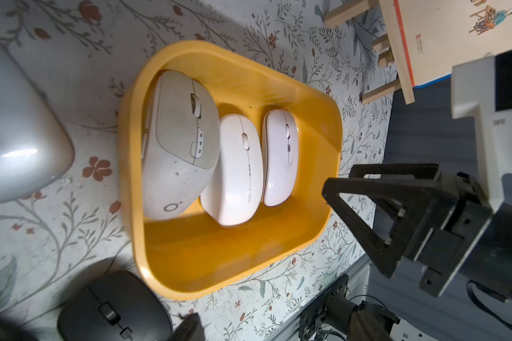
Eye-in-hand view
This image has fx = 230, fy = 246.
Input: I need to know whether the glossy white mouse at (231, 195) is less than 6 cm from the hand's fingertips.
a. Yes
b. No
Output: b
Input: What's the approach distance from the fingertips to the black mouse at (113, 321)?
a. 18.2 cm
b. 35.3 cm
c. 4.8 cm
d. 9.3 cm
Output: c
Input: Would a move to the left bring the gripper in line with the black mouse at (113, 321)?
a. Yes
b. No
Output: a
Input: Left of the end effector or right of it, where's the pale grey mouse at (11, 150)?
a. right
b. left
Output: b
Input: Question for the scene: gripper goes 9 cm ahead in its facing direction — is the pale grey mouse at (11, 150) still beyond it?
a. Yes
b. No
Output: b
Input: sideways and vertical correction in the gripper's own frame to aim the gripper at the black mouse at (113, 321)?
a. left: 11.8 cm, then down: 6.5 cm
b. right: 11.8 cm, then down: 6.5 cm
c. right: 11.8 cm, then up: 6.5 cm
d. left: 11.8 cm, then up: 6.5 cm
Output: a
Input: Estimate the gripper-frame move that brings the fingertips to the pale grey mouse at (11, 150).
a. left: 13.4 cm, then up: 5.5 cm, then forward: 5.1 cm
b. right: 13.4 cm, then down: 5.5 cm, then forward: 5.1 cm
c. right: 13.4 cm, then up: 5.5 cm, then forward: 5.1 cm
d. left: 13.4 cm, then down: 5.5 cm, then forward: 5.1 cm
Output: a
